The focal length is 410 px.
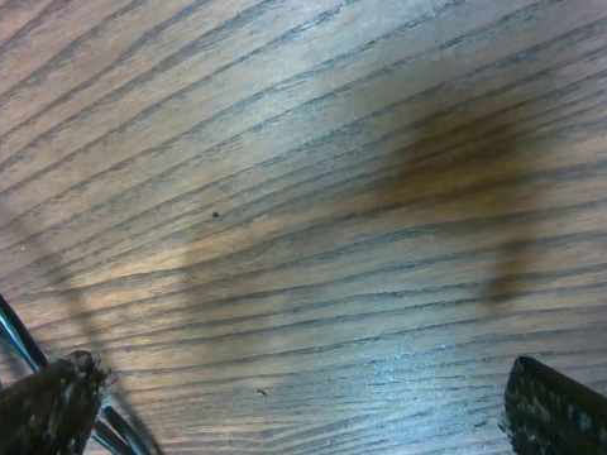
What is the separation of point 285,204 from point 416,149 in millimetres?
39

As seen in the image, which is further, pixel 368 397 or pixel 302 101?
pixel 368 397

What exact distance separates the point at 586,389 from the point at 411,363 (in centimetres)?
5.6

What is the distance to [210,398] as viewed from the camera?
0.480 feet

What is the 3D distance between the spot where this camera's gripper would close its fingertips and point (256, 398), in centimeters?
5.6

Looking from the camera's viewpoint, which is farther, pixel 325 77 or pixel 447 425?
pixel 447 425

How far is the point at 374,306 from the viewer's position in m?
0.122

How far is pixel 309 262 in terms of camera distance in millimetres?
122

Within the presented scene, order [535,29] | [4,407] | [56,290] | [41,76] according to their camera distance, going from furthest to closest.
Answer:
[56,290] → [41,76] → [535,29] → [4,407]

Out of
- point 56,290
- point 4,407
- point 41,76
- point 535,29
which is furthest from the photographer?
point 56,290

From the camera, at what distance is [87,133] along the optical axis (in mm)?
125

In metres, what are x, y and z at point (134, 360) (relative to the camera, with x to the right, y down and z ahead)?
(-0.061, 0.048, 0.149)

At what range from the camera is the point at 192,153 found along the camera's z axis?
12.0cm

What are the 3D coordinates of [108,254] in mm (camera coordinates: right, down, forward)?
(-65, 9, 137)

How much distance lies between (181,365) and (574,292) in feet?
0.411

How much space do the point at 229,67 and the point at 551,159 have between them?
3.39 inches

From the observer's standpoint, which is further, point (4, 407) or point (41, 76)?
point (41, 76)

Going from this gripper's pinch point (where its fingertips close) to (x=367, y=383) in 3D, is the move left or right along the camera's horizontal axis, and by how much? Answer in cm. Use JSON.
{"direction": "right", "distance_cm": 1.9}

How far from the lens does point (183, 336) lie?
0.140m

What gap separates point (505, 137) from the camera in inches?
3.96

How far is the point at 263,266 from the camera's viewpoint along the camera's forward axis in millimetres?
126

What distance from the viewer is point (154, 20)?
4.37 inches

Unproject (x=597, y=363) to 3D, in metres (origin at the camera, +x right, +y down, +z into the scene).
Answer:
(0.082, 0.038, 0.112)

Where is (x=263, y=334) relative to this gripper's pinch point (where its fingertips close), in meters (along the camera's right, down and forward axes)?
(-0.014, 0.000, 0.038)

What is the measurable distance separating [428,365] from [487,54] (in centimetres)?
8.8

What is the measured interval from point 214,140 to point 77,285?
75 millimetres

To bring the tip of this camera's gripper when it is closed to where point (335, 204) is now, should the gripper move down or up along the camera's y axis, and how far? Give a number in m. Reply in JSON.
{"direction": "up", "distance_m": 0.041}
